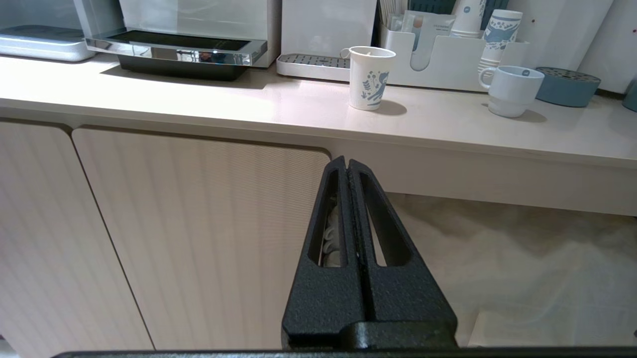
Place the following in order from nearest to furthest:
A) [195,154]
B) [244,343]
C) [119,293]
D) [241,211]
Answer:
[195,154], [241,211], [119,293], [244,343]

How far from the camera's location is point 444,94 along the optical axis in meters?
0.65

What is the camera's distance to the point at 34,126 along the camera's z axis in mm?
493

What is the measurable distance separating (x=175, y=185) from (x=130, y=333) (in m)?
0.52

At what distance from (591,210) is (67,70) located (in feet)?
3.13

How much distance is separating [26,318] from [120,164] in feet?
2.03

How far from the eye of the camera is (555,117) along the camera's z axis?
60.0 centimetres

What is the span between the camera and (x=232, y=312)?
2.383 ft

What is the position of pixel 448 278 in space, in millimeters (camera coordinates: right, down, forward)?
(302, 227, 765)

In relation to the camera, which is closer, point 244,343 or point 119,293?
point 119,293

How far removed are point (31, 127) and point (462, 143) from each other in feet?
2.12

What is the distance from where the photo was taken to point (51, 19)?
731 mm

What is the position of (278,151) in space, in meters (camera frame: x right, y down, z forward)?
(-0.062, -0.045, 0.490)

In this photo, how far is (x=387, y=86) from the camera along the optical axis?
0.67 m

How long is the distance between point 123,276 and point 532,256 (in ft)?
2.94

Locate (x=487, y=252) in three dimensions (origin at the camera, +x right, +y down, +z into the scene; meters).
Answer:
(0.383, 0.163, 0.744)

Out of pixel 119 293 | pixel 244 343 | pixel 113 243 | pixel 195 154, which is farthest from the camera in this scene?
pixel 244 343

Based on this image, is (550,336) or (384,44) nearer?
(384,44)

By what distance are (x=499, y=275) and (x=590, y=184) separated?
33.0cm

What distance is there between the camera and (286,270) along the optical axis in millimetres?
636

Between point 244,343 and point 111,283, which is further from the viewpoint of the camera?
point 244,343

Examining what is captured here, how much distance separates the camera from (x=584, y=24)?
67.7 centimetres

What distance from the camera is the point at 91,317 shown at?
0.78 metres
